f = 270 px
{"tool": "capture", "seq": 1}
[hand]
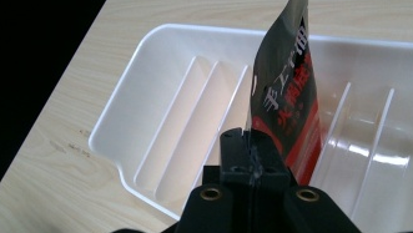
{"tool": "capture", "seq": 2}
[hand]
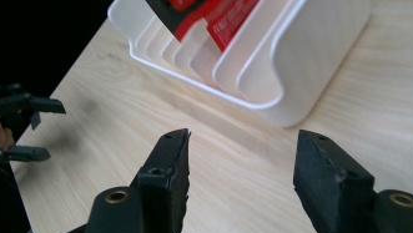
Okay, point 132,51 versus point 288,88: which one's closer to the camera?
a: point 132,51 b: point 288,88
b
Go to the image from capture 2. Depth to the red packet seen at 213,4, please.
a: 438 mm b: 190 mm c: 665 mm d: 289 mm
b
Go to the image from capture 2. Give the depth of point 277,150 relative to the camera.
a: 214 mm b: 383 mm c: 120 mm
a
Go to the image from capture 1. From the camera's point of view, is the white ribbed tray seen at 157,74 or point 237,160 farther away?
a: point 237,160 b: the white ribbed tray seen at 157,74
b
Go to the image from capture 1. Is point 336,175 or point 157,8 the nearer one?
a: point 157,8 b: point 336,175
b
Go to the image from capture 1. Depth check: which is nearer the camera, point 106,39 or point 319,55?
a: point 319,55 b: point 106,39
a
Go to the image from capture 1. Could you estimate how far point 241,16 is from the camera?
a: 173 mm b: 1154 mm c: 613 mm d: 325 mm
d
